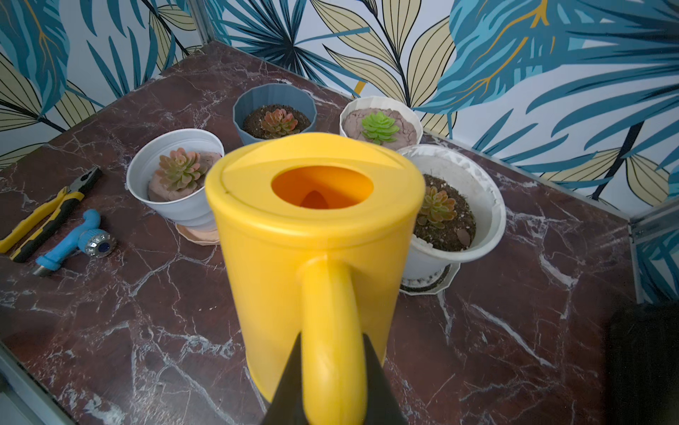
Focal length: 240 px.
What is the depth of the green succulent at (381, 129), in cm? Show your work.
Physical size ≈ 5.3 cm
Opposite edges: (363, 119), (391, 135)
Size in pixels = sqrt((391 - 363)^2 + (135 - 119)^2) = 32 px
Distance from the camera = focal length * physical size / size in pixels = 240 * 5.3 / 32 = 39.8 cm
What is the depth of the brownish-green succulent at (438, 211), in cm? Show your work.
Physical size ≈ 5.2 cm
Opposite edges: (434, 226), (444, 190)
Size in pixels = sqrt((444 - 434)^2 + (226 - 190)^2) = 37 px
Distance from the camera = focal length * physical size / size in pixels = 240 * 5.2 / 37 = 33.7 cm
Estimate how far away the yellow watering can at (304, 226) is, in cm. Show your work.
Physical size ≈ 13.3 cm
Opposite edges: (264, 396), (327, 134)
Size in pixels = sqrt((327 - 264)^2 + (396 - 134)^2) = 269 px
Distance from the camera = focal length * physical size / size in pixels = 240 * 13.3 / 269 = 11.9 cm
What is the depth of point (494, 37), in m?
0.426
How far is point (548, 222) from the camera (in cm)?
47.2
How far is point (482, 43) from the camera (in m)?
0.441
